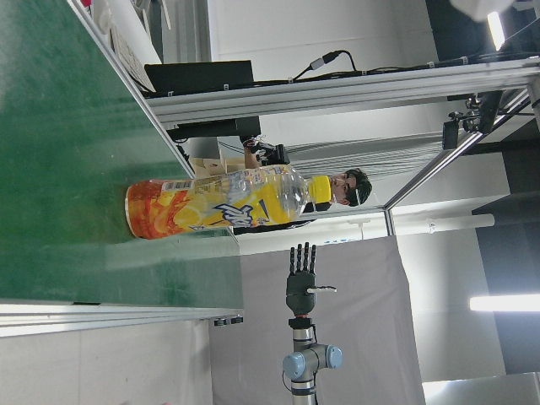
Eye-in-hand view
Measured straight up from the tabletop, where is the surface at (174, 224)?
It's 0.046 metres up.
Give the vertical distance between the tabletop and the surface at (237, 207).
Its height is 0.115 metres.
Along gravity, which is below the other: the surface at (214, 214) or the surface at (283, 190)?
It's the surface at (214, 214).
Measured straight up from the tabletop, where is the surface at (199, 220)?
Its height is 0.073 metres.
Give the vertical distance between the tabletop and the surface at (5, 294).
It's 0.000 metres up.
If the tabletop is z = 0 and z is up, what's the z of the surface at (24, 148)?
It's 0.000 metres up.
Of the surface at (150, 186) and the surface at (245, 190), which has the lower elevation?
It's the surface at (150, 186).
